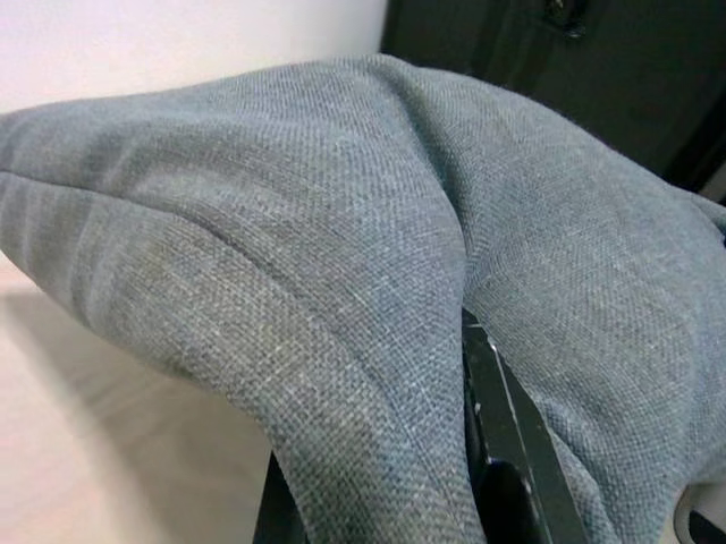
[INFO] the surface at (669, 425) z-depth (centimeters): 8.4
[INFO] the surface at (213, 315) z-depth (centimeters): 6.6
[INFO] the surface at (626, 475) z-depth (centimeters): 7.8
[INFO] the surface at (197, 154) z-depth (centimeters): 8.9
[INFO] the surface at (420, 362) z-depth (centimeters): 6.4
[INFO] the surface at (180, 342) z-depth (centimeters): 6.7
